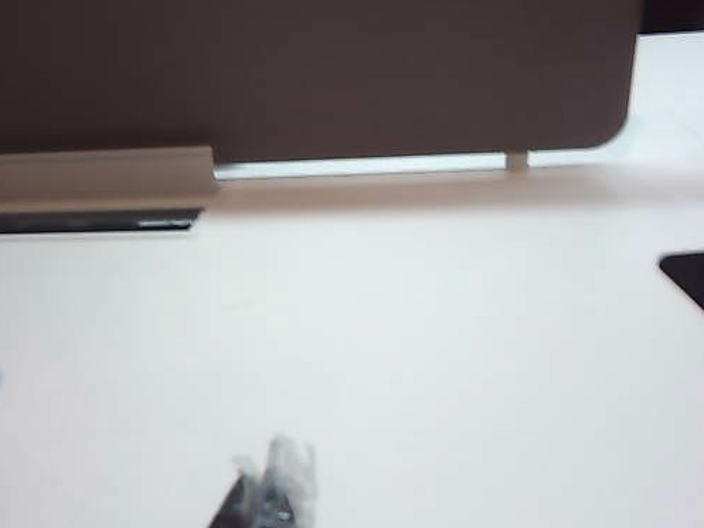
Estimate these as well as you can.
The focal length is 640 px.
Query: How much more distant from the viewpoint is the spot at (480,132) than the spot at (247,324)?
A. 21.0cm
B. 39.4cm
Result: A
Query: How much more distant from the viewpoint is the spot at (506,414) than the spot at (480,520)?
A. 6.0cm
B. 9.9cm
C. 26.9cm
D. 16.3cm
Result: A
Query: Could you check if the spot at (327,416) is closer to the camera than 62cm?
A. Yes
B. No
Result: A
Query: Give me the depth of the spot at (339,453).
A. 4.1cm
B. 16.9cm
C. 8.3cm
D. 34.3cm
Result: D
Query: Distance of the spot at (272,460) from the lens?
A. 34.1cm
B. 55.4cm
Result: A
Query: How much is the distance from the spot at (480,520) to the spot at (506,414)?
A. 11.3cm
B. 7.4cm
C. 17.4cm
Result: B
